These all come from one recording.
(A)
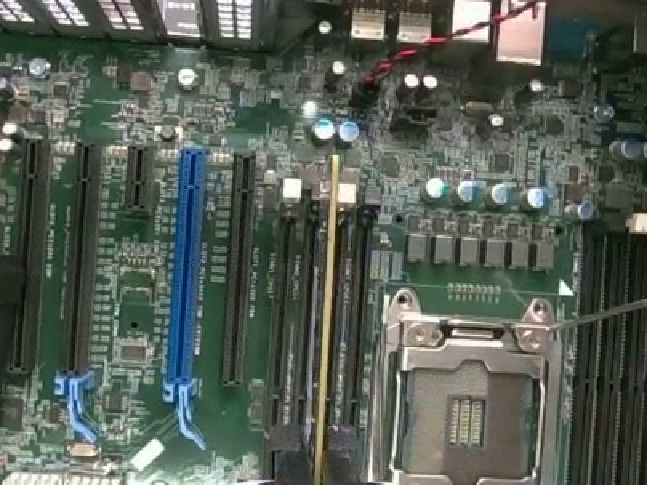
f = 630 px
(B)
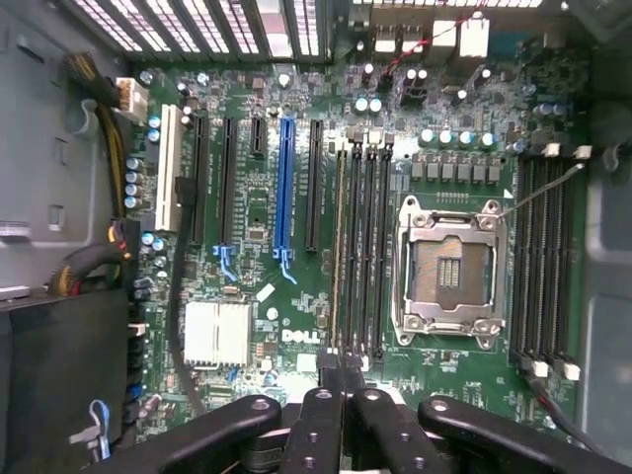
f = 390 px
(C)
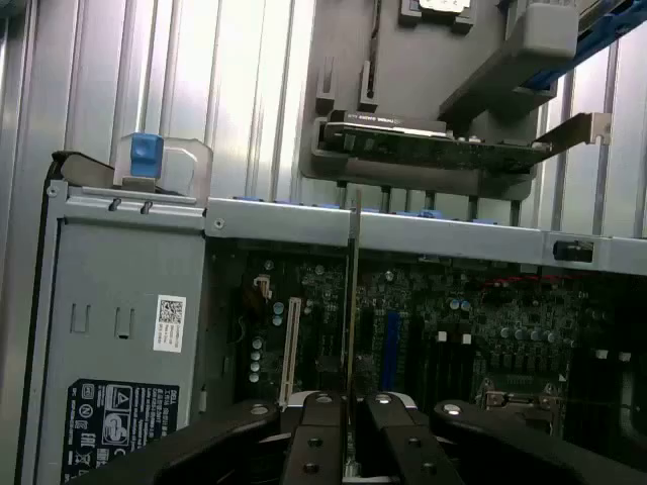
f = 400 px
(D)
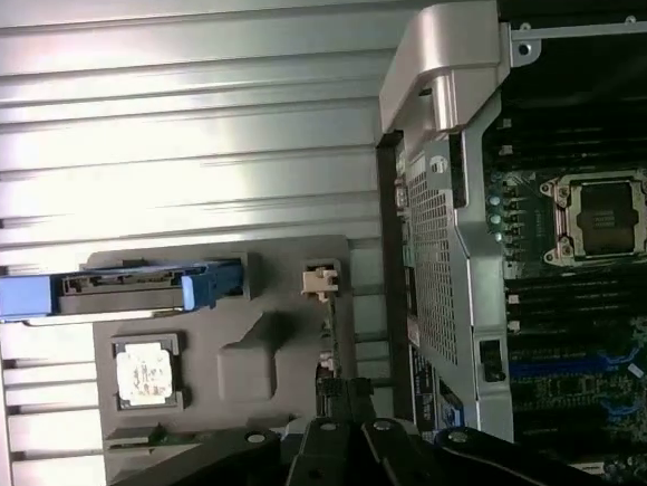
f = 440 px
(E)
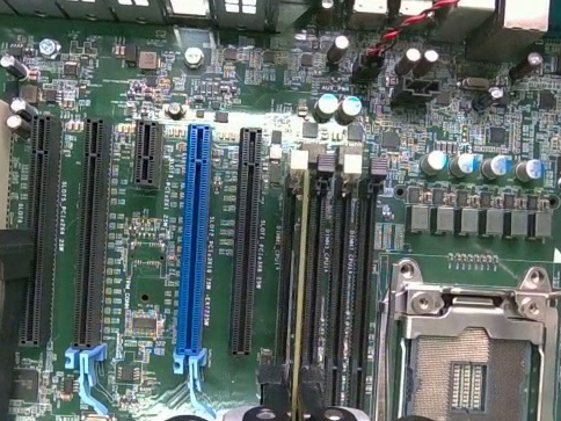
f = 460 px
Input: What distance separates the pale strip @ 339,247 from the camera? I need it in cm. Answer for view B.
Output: I'd estimate 27.2 cm.
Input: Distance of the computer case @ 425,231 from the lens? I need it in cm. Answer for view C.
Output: That's 18.5 cm.
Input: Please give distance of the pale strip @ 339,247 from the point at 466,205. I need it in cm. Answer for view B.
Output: It comes to 9.3 cm.
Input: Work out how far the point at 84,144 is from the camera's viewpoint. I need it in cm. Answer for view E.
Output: I'd say 17.7 cm.
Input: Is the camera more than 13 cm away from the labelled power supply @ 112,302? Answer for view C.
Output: yes
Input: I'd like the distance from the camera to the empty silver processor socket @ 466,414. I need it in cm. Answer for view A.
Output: About 25.9 cm.
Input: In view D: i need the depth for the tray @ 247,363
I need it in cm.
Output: Somewhere near 22.7 cm.
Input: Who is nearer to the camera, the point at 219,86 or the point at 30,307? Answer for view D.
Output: The closer one is the point at 30,307.
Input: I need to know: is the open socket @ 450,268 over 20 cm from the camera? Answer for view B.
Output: yes
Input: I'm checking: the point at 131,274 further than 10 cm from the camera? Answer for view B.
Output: yes
